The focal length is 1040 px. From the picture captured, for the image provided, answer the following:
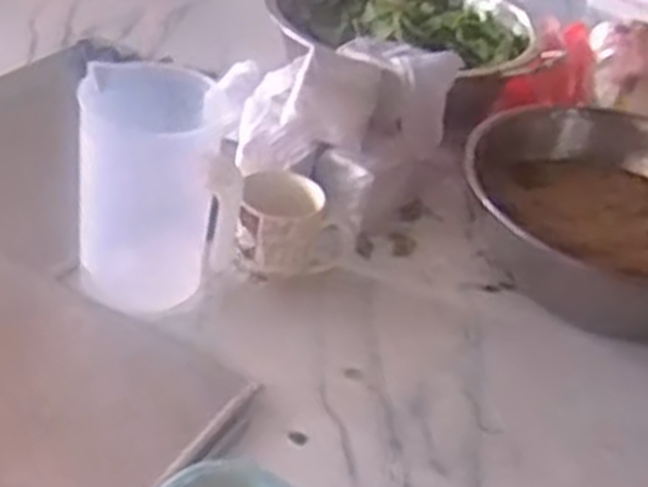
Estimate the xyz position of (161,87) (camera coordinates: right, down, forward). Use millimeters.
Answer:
(-148, -143, 943)

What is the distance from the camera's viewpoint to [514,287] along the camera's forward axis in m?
1.067

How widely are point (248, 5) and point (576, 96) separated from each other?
0.529 m

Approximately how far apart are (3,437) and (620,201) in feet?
2.178

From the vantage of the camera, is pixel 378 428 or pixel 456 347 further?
pixel 456 347

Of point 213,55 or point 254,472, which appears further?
point 213,55

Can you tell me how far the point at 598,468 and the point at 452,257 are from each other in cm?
29.6

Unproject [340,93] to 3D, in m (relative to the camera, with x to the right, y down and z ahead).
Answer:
(0.017, -0.152, 1.062)

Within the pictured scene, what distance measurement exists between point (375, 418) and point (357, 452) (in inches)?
1.59

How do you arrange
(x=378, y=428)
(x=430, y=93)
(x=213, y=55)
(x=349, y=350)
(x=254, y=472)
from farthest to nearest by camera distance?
(x=213, y=55) > (x=430, y=93) > (x=349, y=350) > (x=378, y=428) > (x=254, y=472)

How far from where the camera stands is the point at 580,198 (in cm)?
111.1

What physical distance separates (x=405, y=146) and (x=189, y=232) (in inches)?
11.53

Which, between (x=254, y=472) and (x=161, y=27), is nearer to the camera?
(x=254, y=472)

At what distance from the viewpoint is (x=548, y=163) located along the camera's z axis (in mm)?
1155

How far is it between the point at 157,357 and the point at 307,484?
0.185 m

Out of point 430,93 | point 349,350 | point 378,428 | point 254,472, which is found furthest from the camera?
point 430,93

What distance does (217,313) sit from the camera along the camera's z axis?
101.3 cm

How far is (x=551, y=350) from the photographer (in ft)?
3.285

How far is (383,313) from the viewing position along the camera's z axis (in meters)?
1.040

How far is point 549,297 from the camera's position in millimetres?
1055

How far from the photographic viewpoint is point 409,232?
3.772 feet

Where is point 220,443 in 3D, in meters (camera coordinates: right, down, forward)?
(-0.085, 0.162, 0.860)

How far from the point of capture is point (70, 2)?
1529 mm
